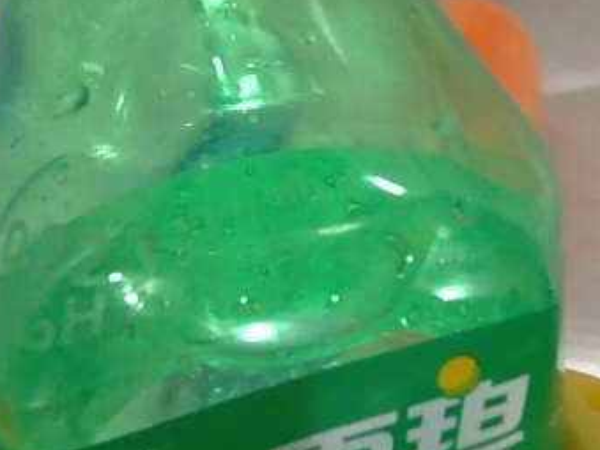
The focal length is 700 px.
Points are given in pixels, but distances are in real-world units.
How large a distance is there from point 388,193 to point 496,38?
293 mm

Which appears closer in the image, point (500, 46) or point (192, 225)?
point (192, 225)

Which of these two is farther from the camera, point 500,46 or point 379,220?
point 500,46

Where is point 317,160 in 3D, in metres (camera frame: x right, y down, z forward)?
(0.002, -0.006, 0.064)

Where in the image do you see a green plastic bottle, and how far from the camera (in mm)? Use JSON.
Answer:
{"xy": [261, 294], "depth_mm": 59}

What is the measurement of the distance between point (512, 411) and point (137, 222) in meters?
0.038

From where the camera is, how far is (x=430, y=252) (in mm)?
63

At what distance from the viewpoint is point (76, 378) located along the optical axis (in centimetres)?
5.7

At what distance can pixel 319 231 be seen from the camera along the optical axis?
0.062m

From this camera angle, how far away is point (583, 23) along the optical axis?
58.8cm

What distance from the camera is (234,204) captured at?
2.45 inches

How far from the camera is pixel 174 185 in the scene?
2.46 inches

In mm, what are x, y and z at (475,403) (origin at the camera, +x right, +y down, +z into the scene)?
(15, 16, 62)

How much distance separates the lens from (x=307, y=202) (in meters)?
0.063

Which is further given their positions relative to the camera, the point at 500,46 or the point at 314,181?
the point at 500,46

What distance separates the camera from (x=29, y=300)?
61mm

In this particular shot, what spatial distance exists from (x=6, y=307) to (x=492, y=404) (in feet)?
0.145

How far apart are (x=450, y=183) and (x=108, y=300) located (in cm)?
3.3
